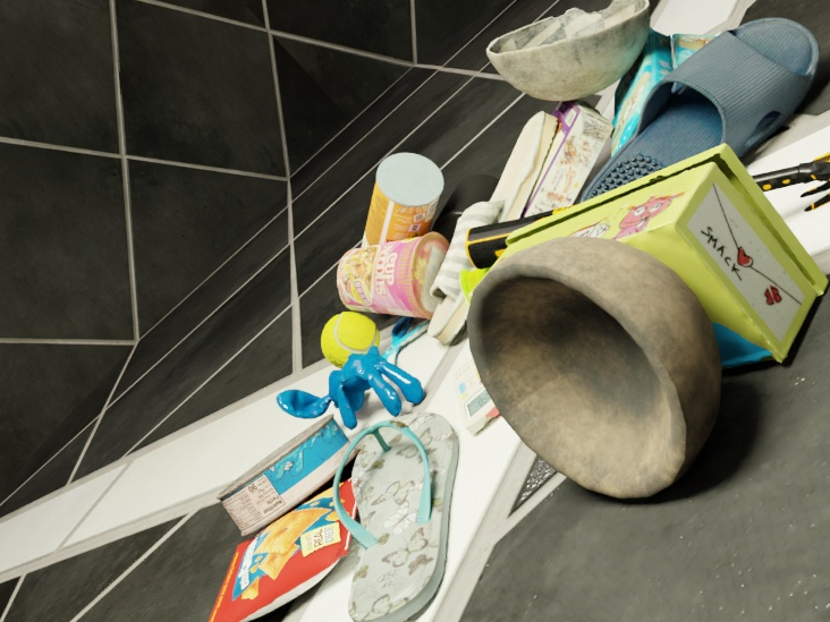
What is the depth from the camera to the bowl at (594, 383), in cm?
62.5
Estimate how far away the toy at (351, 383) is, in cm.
104.4
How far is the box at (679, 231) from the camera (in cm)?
70.9
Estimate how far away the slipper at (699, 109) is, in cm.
89.8
